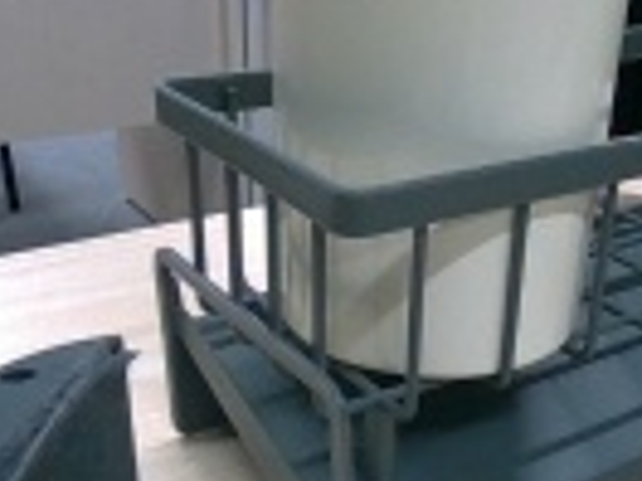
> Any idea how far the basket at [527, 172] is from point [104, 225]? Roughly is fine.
1971 millimeters
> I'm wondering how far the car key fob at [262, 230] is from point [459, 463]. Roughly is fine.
There isn't a car key fob in this view.
